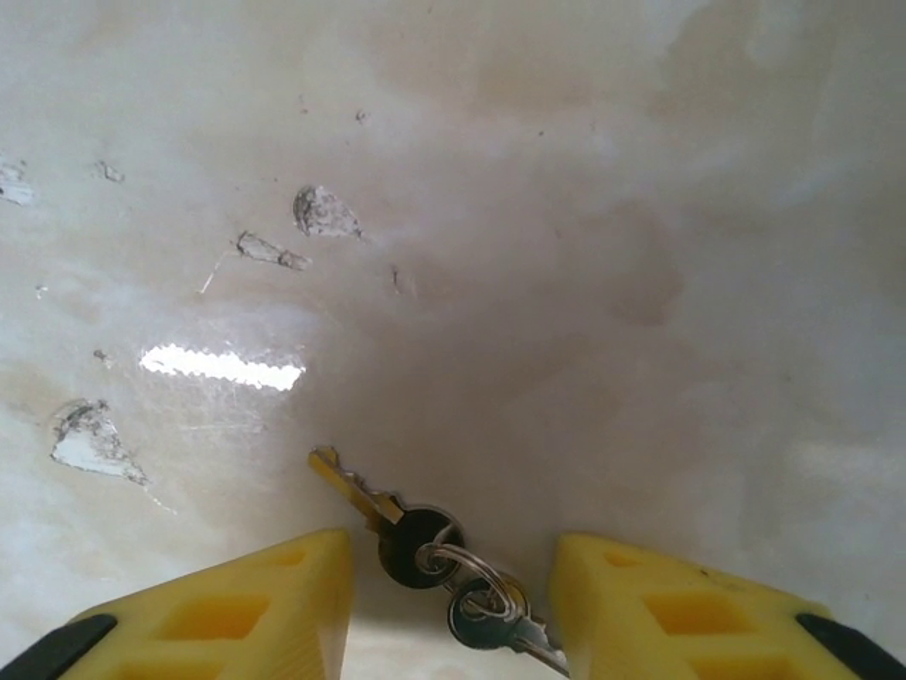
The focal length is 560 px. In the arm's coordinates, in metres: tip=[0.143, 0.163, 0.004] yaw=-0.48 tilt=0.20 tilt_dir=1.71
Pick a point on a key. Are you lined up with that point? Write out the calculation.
Key: at (476, 629)
Spot straight below the gripper: (457, 556)
Gap right in the image ≈ 0.004 m
Gap up in the image ≈ -0.012 m
Image right, in the arm's axes = (cos(yaw), sin(yaw)) = (cos(-0.48), sin(-0.48)) = (0.887, -0.462)
Image up, in the arm's axes = (-sin(yaw), cos(yaw)) = (0.462, 0.887)
Move = gap right × image right + gap up × image up = 0.004 × (0.887, -0.462) + (-0.012) × (0.462, 0.887) = (-0.002, -0.012) m
Goal = tip + move = (0.143, 0.163) + (-0.002, -0.012) = (0.141, 0.151) m
Distance to move = √((-0.002)² + (-0.012)²) = 0.012 m
Lined up (within 0.02 m)? 0.012 < 0.02, so yes
